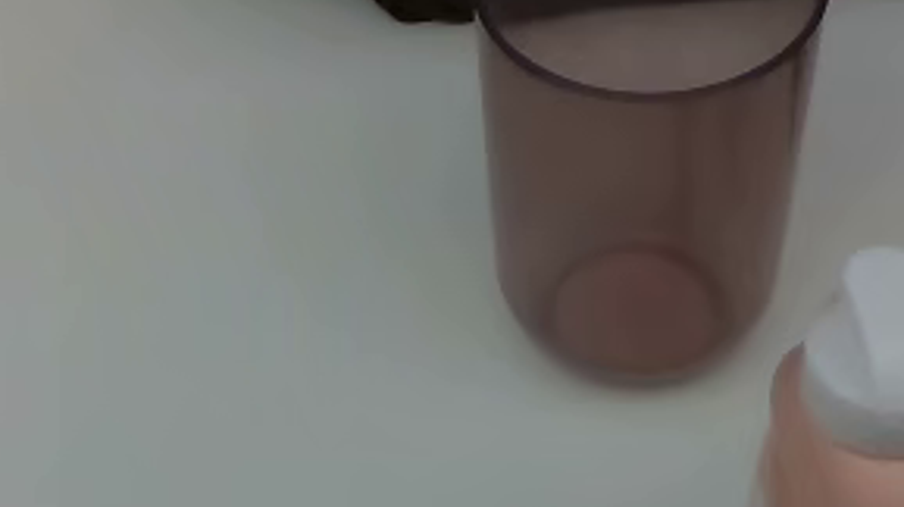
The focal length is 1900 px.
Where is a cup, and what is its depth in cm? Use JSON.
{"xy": [642, 111], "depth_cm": 29.3}
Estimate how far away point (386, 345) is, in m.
0.366
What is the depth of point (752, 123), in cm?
30.1
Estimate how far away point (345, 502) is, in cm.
34.6
